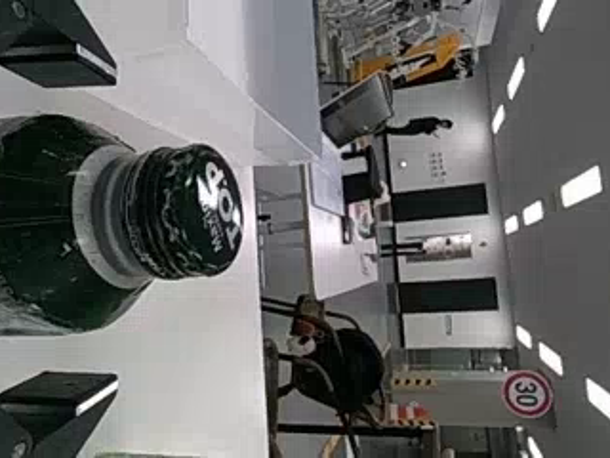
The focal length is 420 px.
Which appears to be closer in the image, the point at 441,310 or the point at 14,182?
the point at 14,182

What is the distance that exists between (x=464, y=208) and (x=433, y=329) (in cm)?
216.9

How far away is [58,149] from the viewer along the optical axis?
0.107 m

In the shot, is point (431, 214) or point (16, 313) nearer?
point (16, 313)

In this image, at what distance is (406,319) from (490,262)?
5.737ft

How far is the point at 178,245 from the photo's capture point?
4.10 inches

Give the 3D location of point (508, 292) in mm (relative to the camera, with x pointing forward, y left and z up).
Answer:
(7018, -3485, -1097)

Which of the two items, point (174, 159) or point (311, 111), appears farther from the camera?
point (311, 111)

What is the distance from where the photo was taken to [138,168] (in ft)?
0.347

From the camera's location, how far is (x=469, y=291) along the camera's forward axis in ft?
23.429

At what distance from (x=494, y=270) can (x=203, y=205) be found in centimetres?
769.9

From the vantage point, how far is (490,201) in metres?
7.014

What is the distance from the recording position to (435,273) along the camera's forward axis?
7245 millimetres

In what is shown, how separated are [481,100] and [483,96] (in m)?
0.074

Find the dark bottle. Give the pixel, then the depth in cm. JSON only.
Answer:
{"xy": [56, 224], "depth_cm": 10.2}

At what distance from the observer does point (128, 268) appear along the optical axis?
0.110 meters

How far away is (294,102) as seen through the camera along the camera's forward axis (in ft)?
1.489

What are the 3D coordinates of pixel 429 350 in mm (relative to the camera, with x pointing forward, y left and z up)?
(7246, -2201, -2135)
